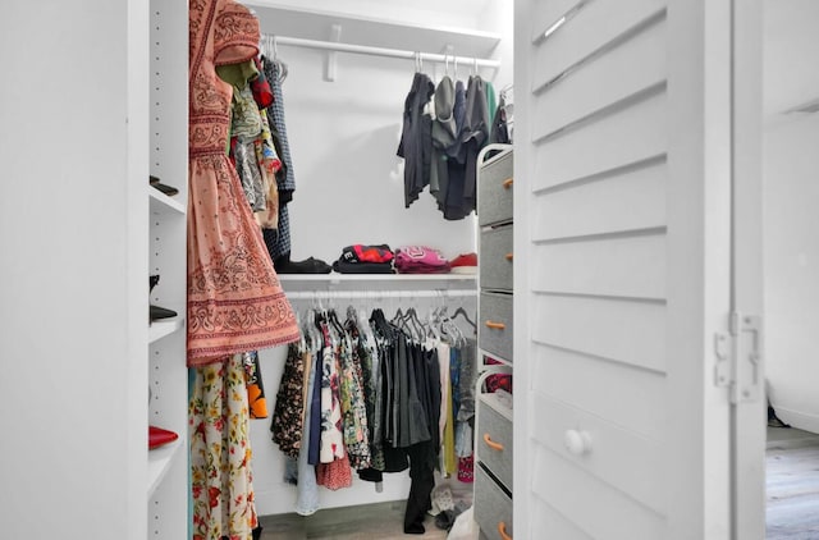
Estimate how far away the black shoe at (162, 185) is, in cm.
97.5
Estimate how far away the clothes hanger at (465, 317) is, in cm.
262.5
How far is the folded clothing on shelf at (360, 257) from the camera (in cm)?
231.2
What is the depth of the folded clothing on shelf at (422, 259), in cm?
239.1
